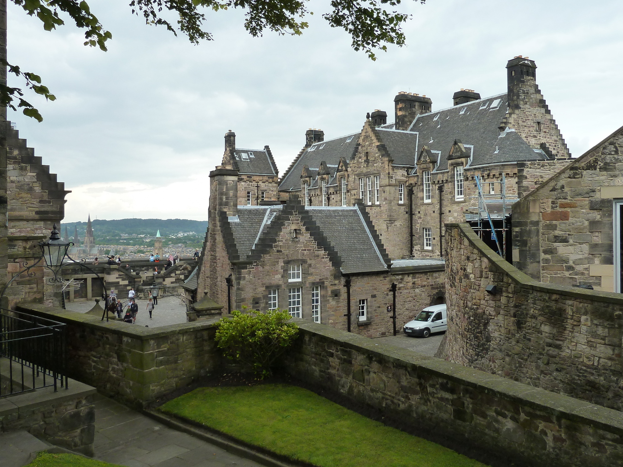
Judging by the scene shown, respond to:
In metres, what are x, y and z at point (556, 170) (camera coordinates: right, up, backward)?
(7.89, 2.03, -15.54)

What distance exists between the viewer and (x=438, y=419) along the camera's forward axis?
693 centimetres

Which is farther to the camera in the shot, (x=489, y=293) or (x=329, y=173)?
(x=329, y=173)

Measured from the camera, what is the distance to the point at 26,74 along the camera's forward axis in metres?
6.15

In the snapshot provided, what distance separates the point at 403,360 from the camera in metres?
7.41

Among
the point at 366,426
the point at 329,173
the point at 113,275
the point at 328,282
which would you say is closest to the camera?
the point at 366,426

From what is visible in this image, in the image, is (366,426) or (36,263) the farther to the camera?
(36,263)

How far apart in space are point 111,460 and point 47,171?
16681mm

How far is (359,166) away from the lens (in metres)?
44.9

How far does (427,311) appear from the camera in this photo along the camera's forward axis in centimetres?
2647

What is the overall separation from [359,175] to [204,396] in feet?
122

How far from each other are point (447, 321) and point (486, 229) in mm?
3000

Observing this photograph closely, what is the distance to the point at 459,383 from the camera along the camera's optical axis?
263 inches

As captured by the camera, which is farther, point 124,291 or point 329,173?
point 329,173

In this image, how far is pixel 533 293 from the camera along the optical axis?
8855mm

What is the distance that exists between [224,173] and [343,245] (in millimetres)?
7357

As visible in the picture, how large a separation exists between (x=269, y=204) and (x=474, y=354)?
19791mm

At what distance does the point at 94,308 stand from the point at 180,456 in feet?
42.8

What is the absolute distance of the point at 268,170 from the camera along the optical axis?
2398 inches

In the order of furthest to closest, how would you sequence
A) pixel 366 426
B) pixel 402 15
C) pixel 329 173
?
pixel 329 173 → pixel 402 15 → pixel 366 426

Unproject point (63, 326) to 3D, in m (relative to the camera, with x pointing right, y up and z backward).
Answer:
(-3.69, -1.39, -7.50)

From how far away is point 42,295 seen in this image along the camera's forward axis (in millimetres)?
12418

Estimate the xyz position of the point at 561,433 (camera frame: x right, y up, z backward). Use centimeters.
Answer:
(288, -230, -556)
